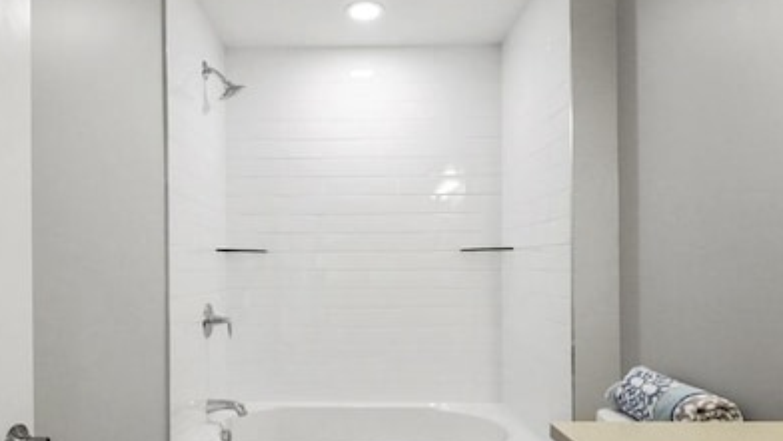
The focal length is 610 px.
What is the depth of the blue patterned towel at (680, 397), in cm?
163.8
